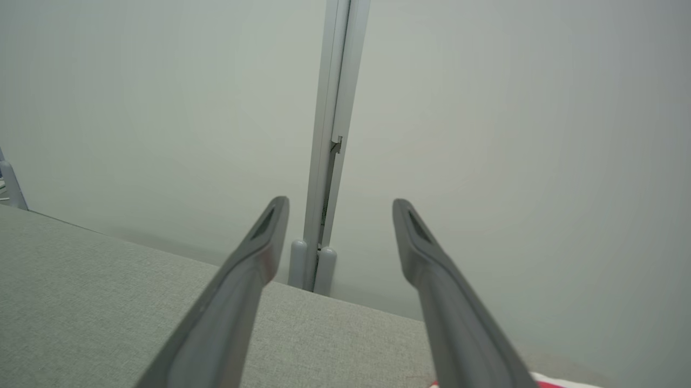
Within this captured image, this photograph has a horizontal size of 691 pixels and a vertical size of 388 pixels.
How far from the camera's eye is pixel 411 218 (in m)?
0.097

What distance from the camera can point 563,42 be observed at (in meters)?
0.383

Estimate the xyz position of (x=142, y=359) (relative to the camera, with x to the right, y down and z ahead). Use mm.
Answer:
(-182, 152, 227)

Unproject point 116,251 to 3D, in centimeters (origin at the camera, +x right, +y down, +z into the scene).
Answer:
(-31.7, 8.5, 35.4)

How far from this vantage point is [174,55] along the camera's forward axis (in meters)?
0.517

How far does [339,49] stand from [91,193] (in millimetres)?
809

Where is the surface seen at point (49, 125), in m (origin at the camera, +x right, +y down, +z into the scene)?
(-0.790, -0.174, 0.663)

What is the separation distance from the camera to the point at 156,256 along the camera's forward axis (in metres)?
0.363

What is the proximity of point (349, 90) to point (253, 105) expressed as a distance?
0.196 metres

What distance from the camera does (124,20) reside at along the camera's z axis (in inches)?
20.03

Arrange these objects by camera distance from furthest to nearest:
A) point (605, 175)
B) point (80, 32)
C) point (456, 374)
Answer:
point (80, 32), point (605, 175), point (456, 374)

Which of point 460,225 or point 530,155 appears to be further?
point 460,225

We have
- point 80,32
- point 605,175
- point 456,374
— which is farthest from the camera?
point 80,32

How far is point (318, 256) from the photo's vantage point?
661 mm

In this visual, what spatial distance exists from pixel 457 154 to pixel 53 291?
59.7cm

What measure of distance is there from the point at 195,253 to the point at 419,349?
0.659 meters

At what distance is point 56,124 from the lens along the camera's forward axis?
2.147 feet

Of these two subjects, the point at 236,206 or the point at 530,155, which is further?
the point at 236,206

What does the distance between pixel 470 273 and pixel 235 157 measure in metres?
0.578

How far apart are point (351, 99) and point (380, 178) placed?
162 millimetres

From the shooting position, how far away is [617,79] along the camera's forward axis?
1.265ft

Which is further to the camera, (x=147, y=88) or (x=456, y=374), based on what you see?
(x=147, y=88)

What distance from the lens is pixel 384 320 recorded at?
0.329 m
